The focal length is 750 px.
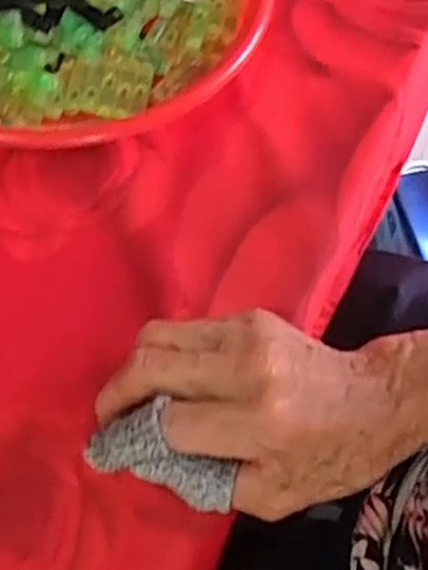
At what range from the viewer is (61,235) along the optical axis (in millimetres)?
398

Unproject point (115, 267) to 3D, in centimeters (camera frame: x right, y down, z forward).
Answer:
(-5.1, -0.9, 39.0)

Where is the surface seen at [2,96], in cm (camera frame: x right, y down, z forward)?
(-11.8, -10.5, 40.8)

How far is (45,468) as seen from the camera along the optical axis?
34.3 centimetres

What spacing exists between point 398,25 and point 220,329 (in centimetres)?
24.8

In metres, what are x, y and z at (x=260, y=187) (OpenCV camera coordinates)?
(0.027, -0.056, 0.426)

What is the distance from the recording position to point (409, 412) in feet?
1.112

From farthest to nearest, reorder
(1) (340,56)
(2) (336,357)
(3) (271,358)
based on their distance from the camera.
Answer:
(1) (340,56)
(2) (336,357)
(3) (271,358)

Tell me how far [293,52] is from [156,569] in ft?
0.981

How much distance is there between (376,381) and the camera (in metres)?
0.346

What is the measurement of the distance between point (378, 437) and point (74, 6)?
287 mm

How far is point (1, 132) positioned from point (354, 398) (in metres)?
0.221

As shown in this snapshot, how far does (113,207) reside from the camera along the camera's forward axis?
0.406 meters

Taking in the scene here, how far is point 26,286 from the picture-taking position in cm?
38.4

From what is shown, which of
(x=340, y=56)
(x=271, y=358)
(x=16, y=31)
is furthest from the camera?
(x=340, y=56)

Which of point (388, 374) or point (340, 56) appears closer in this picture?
point (388, 374)

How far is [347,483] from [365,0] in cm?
30.1

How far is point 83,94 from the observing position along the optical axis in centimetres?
42.2

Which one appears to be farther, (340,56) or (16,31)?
(340,56)

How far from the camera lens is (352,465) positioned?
32.2 cm

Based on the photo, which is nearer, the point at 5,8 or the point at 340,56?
the point at 5,8

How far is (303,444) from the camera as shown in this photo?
0.308m

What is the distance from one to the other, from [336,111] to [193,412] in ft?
0.712
